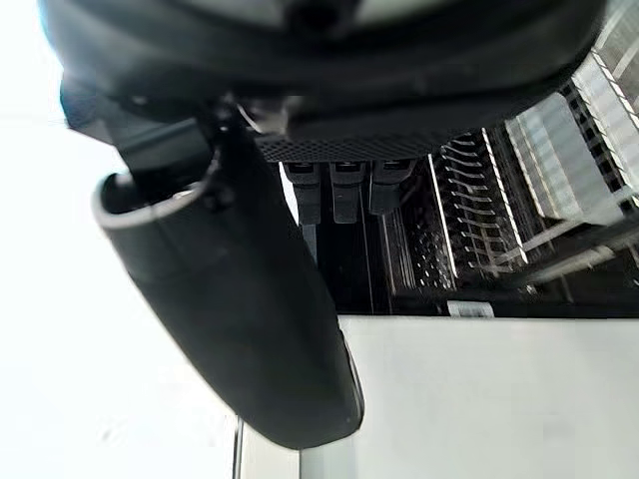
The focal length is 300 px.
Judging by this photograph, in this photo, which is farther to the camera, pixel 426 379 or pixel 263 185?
pixel 426 379

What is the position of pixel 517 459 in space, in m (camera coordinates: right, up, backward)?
(0.186, -0.204, -0.288)

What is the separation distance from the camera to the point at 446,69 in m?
0.049

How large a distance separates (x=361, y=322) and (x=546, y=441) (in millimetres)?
223

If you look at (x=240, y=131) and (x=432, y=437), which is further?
(x=432, y=437)

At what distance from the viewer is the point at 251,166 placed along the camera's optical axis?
0.164 feet

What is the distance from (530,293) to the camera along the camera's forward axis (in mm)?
388

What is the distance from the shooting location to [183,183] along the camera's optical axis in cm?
5.2

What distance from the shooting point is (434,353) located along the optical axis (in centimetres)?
31.5

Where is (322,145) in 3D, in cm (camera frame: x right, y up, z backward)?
(0.0, 2.5, -7.5)

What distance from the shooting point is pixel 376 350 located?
11.48 inches

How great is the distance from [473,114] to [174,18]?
0.052 meters

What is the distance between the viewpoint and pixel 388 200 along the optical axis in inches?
5.85

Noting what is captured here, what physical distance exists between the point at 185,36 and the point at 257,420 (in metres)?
0.068

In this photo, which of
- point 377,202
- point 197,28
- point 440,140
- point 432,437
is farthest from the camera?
point 432,437

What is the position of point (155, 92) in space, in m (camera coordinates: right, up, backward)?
(-0.026, 0.024, -0.047)

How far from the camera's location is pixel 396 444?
268 mm

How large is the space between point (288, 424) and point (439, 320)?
307 mm

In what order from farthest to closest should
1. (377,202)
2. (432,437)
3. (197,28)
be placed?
(432,437), (377,202), (197,28)

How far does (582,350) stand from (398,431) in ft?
0.868

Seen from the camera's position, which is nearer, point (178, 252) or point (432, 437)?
point (178, 252)

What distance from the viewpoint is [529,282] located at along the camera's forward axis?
0.396 meters
